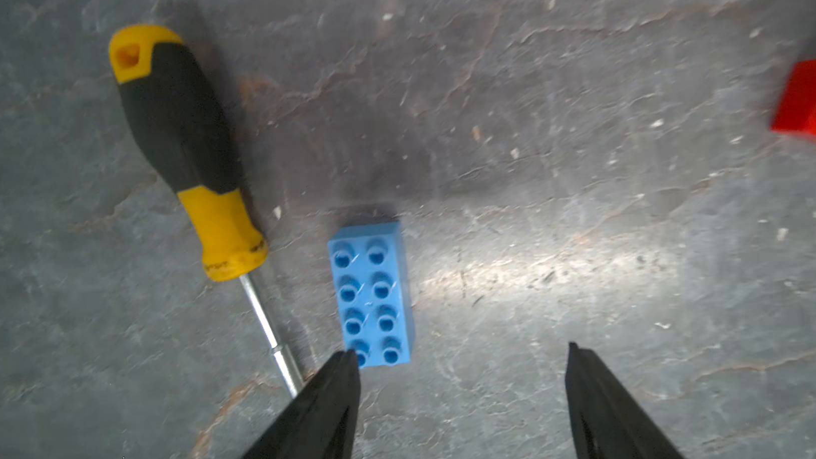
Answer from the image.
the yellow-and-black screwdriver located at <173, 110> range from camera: 13.7 cm.
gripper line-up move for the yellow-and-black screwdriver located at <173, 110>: Left: 11.6 cm, then up: 5.2 cm.
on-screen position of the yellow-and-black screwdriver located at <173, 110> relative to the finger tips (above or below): Above.
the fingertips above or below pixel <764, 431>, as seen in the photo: Above.
